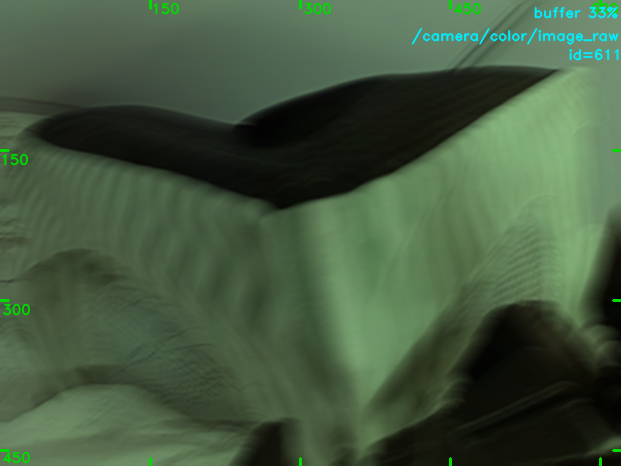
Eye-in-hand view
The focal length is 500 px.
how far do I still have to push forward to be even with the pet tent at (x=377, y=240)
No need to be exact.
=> The remaining forward travel before the fingers are even with the pet tent at (x=377, y=240) is 5 centimetres.
